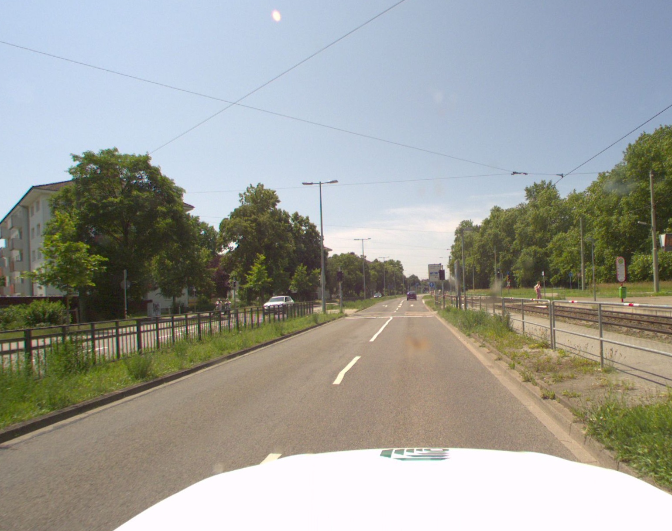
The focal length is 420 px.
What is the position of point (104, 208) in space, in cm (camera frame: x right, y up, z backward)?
(-1608, 392, -3398)

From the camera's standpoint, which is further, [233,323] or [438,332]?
[233,323]

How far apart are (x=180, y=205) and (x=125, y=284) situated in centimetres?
860

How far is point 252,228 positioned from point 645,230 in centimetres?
5550

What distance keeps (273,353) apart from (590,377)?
767cm

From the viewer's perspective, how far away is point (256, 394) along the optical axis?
21.8 ft

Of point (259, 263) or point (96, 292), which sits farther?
point (259, 263)

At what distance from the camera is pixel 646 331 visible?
36.6 feet

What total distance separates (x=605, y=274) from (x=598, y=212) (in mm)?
11046

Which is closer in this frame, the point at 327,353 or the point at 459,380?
the point at 459,380

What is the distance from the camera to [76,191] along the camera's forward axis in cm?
3557

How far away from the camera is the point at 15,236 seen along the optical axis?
63.0 metres

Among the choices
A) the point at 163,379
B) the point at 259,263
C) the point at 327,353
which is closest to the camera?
the point at 163,379

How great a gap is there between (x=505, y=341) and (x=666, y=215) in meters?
61.4

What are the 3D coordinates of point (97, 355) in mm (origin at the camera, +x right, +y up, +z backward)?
(-4390, -1709, -8826)

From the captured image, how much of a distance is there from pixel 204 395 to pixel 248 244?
52.7 meters

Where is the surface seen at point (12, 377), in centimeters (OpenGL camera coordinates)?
(-472, -167, -719)

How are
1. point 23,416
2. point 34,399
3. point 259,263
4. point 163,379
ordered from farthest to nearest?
point 259,263 → point 163,379 → point 34,399 → point 23,416

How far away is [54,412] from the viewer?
586 cm

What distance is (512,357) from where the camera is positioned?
7.23 meters

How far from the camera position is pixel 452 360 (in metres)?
8.59

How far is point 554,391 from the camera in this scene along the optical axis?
15.8ft

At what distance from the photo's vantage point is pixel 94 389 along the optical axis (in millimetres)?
6915
